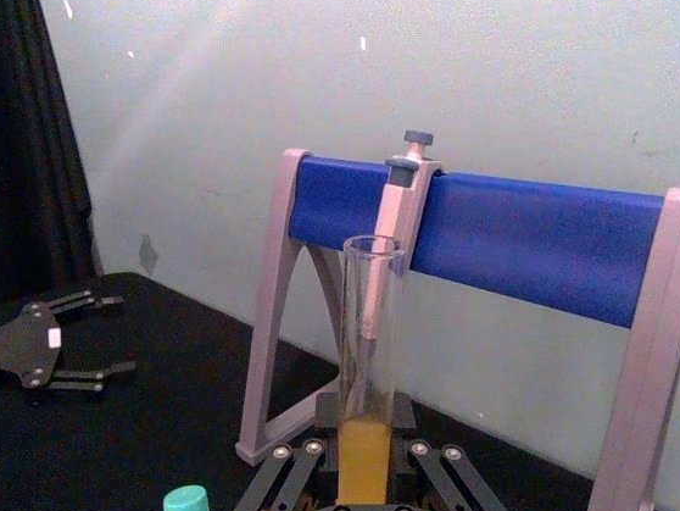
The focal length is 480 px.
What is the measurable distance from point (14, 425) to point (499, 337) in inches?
19.49

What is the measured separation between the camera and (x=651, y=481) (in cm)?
34.2

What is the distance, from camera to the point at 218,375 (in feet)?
1.891

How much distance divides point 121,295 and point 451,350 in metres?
0.583

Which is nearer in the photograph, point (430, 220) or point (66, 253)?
point (430, 220)

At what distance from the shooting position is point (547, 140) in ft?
1.211

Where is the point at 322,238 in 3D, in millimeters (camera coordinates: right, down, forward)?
(-14, -13, 379)

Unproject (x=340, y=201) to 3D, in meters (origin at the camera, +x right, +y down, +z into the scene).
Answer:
(0.001, -0.041, 0.367)

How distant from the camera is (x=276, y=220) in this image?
0.405 meters

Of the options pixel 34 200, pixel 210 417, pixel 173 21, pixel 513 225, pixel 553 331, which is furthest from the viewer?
pixel 34 200

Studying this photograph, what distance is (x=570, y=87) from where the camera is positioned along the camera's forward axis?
0.349 meters

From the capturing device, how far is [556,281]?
26.5 centimetres

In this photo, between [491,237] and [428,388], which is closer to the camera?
[491,237]

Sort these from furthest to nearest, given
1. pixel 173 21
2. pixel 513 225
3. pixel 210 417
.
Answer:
1. pixel 173 21
2. pixel 210 417
3. pixel 513 225

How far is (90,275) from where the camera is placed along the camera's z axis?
1.019m

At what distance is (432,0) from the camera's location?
0.401 metres

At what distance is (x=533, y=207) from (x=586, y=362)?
191 mm

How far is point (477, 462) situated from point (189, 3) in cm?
62.4

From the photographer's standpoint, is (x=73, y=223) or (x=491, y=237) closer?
(x=491, y=237)

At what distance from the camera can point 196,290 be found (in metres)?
0.786

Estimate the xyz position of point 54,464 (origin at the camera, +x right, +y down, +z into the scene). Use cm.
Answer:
(-26.3, 19.2, 43.9)

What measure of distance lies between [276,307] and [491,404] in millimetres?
230

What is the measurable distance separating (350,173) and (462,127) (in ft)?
0.395
